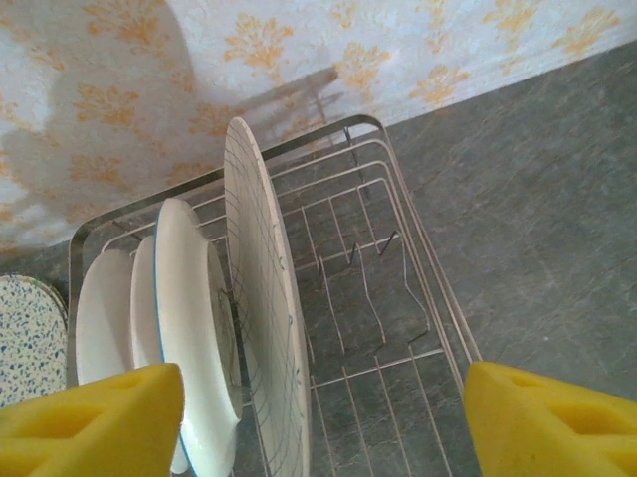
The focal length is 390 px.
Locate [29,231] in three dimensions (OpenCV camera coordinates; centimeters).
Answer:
(-36.3, -0.5, 47.6)

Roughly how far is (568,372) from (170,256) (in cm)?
31.9

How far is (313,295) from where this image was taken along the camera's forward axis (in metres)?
0.40

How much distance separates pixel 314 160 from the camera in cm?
44.3

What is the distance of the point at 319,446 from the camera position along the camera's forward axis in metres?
0.35

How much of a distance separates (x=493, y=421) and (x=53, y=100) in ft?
1.24

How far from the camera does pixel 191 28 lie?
0.28 m

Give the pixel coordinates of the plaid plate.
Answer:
[261, 299]

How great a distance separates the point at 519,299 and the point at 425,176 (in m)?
0.15

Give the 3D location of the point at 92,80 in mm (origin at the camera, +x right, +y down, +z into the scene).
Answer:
(-183, -122, 305)

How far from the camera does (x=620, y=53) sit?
389mm

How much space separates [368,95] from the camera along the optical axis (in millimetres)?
387

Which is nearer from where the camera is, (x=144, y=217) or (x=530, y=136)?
(x=530, y=136)

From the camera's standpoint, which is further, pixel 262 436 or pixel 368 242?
pixel 368 242

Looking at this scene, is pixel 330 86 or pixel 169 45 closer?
pixel 169 45

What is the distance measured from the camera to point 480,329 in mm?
343

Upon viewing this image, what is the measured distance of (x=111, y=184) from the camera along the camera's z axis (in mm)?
427

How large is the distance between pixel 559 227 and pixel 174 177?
1.306ft
